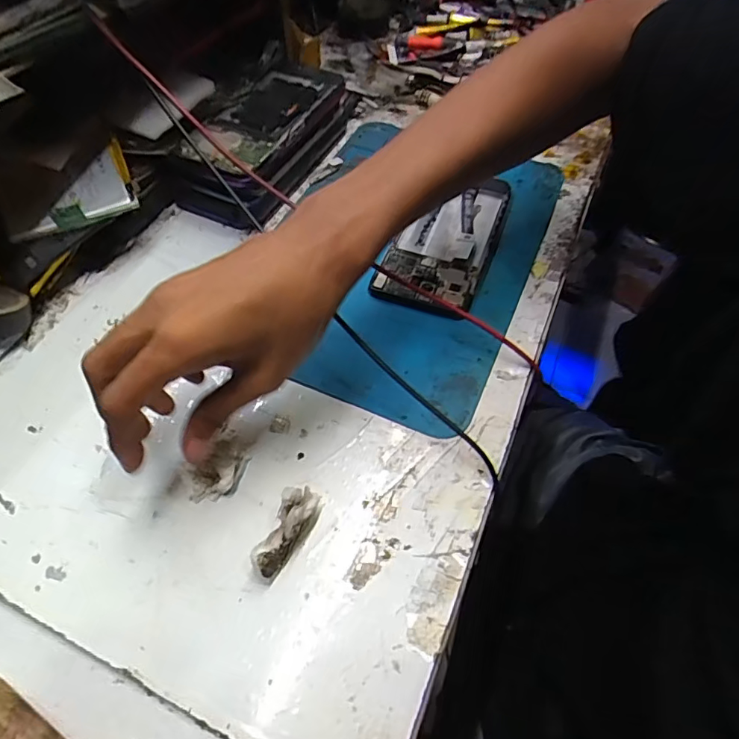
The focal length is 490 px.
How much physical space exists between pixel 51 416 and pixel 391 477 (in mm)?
212

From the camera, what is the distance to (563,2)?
2.038 feet

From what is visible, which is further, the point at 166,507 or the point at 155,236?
the point at 155,236

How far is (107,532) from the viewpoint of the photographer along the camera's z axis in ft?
0.867

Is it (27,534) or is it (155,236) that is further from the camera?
(155,236)

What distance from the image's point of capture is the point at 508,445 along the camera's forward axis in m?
0.293

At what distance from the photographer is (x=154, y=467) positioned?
28.3 cm

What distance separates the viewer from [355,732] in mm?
216

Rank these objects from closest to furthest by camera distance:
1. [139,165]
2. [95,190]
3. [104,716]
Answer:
1. [104,716]
2. [95,190]
3. [139,165]

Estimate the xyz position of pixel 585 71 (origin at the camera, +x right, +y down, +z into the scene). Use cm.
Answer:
(12.0, -16.5, 27.3)

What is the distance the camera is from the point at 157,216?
0.403m

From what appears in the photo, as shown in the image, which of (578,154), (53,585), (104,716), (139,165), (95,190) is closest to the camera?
(104,716)

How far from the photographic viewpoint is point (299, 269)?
226 mm

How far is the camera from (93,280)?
1.201ft

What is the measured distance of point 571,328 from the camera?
1.455 meters

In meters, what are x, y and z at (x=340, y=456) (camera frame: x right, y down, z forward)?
(-0.017, 0.051, 0.288)

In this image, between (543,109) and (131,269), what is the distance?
0.302 m

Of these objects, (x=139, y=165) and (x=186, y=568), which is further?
(x=139, y=165)

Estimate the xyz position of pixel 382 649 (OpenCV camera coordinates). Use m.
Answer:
(0.006, 0.133, 0.233)

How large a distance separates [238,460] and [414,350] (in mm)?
133

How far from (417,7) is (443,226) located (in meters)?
0.404

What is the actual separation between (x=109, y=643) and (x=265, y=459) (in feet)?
0.373

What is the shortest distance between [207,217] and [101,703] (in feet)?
1.088
